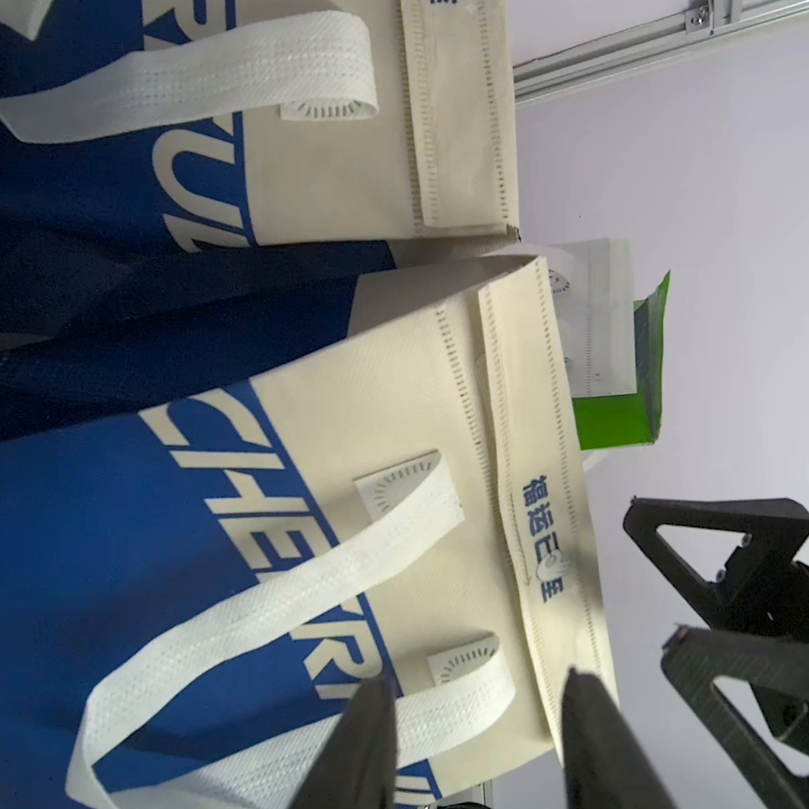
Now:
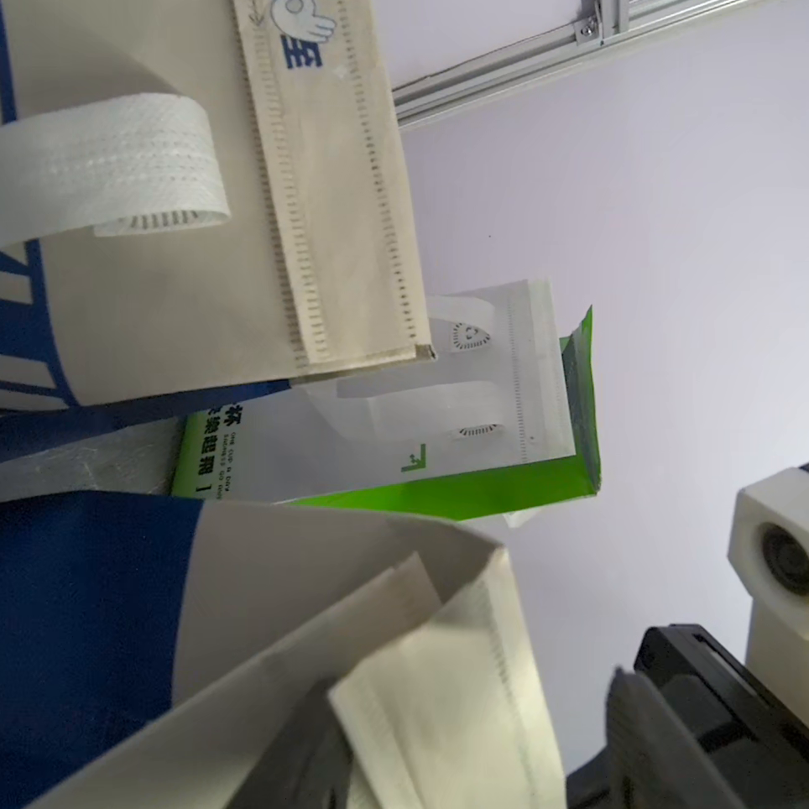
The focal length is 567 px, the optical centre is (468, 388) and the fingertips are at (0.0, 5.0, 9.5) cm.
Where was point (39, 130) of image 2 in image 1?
[254, 33]
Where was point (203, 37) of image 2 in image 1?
out of view
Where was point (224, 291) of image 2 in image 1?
[368, 168]
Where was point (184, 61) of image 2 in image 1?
out of view
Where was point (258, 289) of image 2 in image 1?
[393, 169]
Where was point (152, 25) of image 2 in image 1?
out of view
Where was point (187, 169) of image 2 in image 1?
[354, 69]
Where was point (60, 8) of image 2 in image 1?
out of view
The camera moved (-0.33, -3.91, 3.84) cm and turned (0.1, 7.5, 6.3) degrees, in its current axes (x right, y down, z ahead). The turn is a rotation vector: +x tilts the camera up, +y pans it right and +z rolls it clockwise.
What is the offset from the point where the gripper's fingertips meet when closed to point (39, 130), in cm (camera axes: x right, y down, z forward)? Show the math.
Same point in image 1: (254, 33)
Lens distortion: small, but non-square pixels can throw off triangulation
Depth ≈ 12.3 cm
Right of the camera ≈ -9.3 cm
Down from the camera ≈ -5.2 cm
Offset = (right, down, depth) - fingertips = (-9.3, -5.2, 12.3) - (0.0, 5.0, 9.5) = (-9.3, -10.2, 2.8) cm
Would closing now pinch that exact spot? no
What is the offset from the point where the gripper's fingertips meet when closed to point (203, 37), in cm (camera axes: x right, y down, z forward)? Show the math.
Same point in image 1: out of view, so can't triangulate
Depth ≈ 14.5 cm
Right of the camera ≈ -6.8 cm
Down from the camera ≈ -8.4 cm
Offset = (right, down, depth) - fingertips = (-6.8, -8.4, 14.5) - (0.0, 5.0, 9.5) = (-6.8, -13.4, 5.0) cm
Would closing now pinch that exact spot? no
